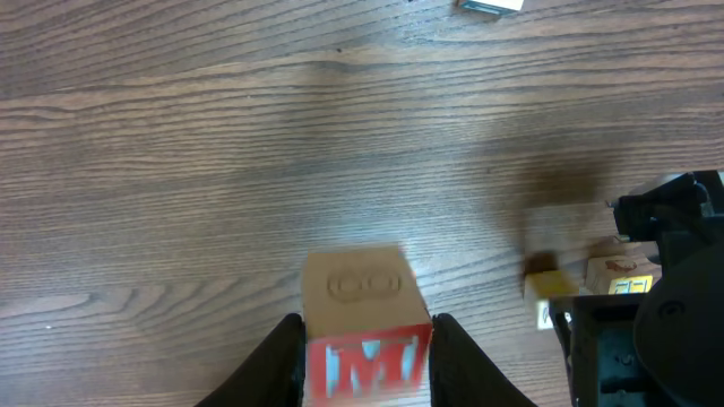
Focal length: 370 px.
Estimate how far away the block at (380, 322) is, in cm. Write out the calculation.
True size ≈ 3.0 cm
Edges: (307, 329), (430, 319)
Size in pixels = √((430 - 307)² + (329 - 319)²) = 123 px
Depth = focal length · true size / size in pixels = 370 · 3.0 / 123 = 9.0 cm
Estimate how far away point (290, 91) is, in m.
0.249
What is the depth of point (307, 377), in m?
0.088
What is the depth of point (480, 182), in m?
0.272
